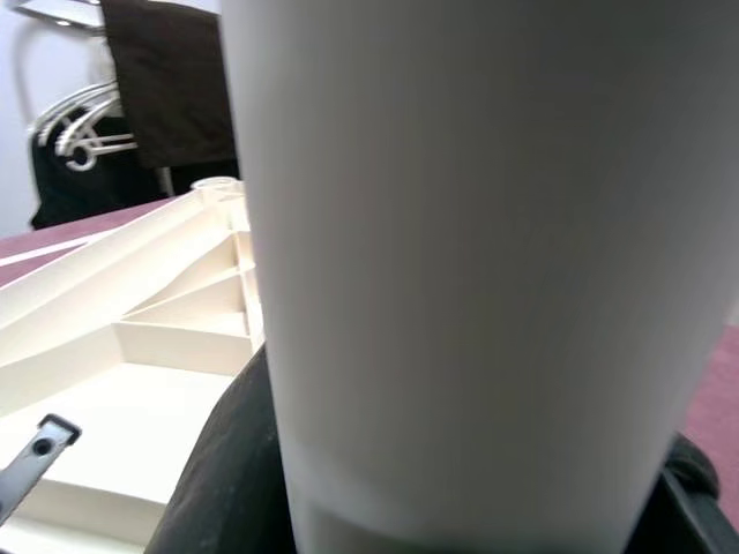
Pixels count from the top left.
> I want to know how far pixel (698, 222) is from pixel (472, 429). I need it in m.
0.036 m
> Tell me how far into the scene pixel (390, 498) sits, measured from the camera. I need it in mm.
67 mm
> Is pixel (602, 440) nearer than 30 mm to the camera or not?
no
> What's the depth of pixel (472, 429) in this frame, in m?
0.061 m
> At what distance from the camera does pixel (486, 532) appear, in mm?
78 mm
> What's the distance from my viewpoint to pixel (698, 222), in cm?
5.2 cm
